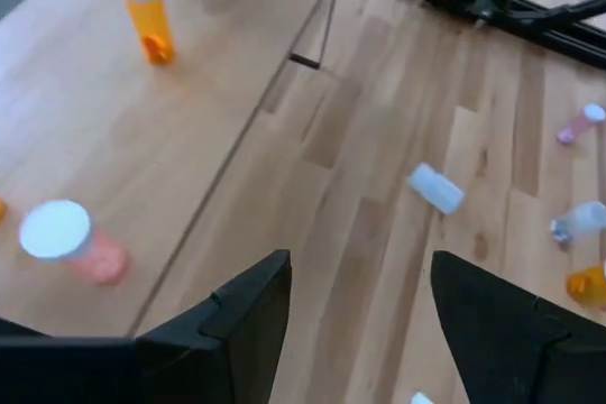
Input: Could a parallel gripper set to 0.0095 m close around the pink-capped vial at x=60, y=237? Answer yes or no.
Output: no
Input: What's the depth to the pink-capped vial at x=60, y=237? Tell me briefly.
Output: The depth is 0.153 m.
